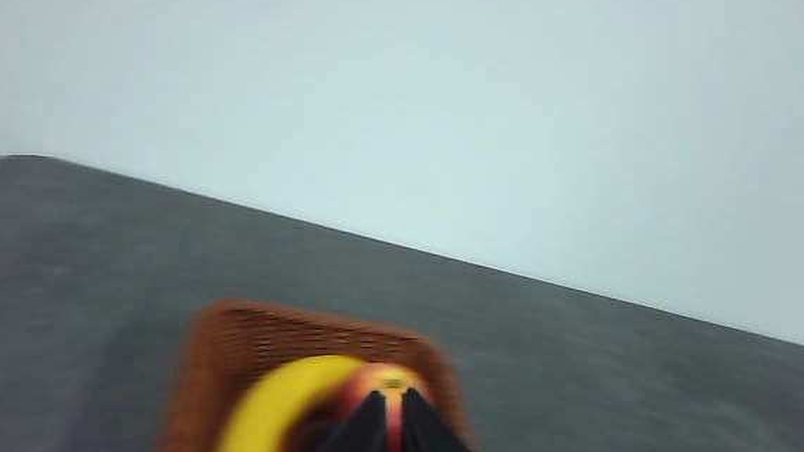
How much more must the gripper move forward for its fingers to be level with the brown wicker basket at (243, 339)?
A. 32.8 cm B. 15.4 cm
A
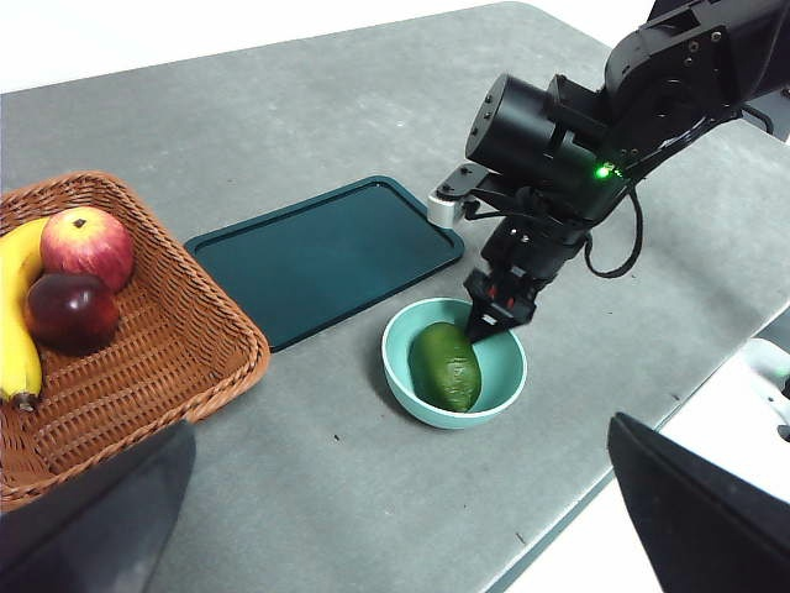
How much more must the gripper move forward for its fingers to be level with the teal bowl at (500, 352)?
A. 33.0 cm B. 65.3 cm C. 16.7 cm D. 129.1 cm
A
